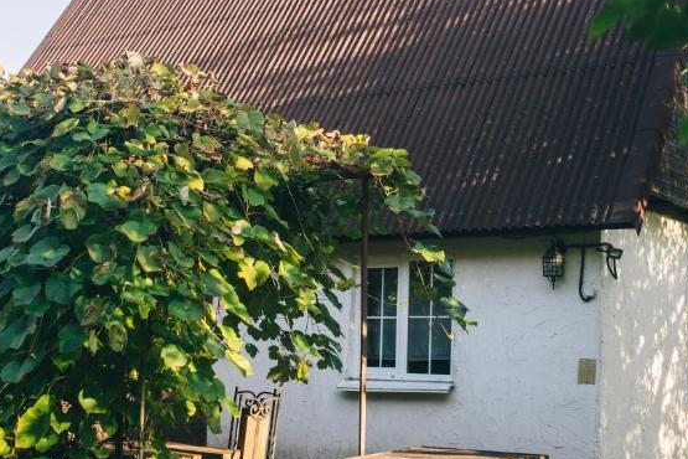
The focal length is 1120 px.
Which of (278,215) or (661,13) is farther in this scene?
(278,215)

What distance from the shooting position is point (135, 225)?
17.1 ft

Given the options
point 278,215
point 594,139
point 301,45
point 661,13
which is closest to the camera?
point 661,13

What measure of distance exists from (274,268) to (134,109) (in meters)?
1.43

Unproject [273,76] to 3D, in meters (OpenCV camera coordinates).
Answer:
(-0.94, -2.03, 14.84)

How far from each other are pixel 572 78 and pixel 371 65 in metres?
2.95

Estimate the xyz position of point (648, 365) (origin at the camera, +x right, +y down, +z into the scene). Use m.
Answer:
(3.15, 1.40, 11.52)

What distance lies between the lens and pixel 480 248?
11553 mm

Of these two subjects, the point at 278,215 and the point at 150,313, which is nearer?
the point at 150,313

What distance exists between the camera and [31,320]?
17.2 ft

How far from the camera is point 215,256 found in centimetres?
580

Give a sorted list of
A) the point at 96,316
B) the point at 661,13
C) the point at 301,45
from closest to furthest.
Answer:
the point at 661,13 → the point at 96,316 → the point at 301,45

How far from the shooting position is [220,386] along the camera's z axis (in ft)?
17.8

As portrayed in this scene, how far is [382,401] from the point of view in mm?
12060

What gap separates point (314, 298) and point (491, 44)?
7.04 m

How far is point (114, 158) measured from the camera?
549 cm

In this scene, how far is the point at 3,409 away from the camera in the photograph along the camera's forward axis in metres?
5.27

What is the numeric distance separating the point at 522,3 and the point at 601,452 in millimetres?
5420

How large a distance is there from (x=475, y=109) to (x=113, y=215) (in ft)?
24.2

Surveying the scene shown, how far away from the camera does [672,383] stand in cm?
1194

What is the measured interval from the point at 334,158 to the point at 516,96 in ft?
18.8

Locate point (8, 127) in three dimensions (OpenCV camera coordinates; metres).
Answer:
(-1.76, -0.54, 5.94)

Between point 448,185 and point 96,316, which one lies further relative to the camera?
point 448,185
